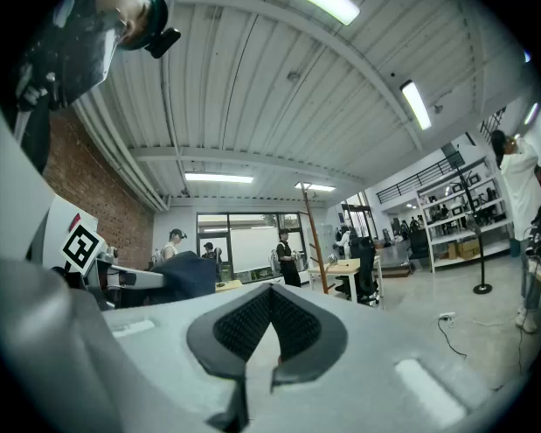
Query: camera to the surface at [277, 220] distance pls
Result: Roughly 4.56 metres.
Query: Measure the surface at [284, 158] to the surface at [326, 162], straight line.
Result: They're about 0.98 metres apart.
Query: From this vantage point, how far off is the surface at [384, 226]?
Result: The camera is 5.57 metres from the surface at [384, 226].
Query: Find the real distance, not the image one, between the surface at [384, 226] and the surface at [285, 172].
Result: Somewhere around 6.34 metres.
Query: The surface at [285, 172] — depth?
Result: Its depth is about 2.93 metres.
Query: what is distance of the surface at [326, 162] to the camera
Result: Close to 2.66 metres.
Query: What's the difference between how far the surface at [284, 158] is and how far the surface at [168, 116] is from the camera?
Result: About 1.20 metres further away.
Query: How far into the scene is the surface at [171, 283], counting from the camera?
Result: Depth: 0.19 metres.
